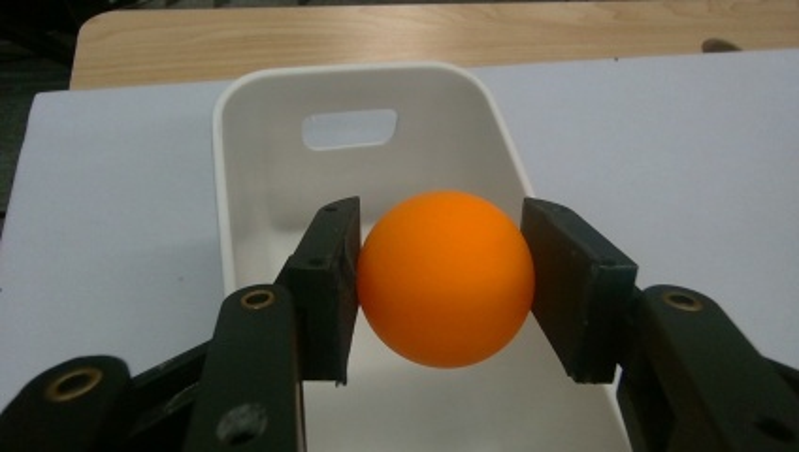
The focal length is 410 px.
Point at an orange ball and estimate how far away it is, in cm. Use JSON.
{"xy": [445, 260], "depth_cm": 8.9}
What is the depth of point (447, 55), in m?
0.34
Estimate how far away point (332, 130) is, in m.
0.27
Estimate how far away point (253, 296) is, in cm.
7.4
